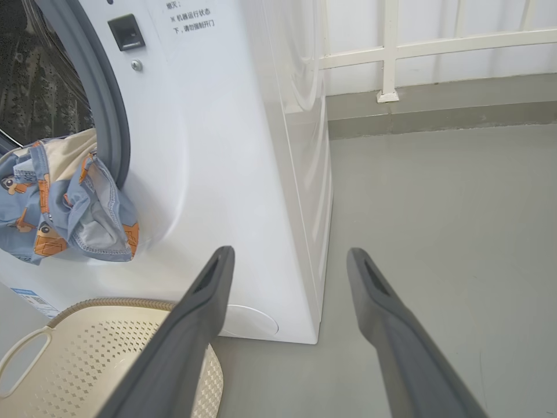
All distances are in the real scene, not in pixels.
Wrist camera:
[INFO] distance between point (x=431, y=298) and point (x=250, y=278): 32.3cm
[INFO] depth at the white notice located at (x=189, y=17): 17.1cm
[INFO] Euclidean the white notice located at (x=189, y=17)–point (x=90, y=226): 22.6cm
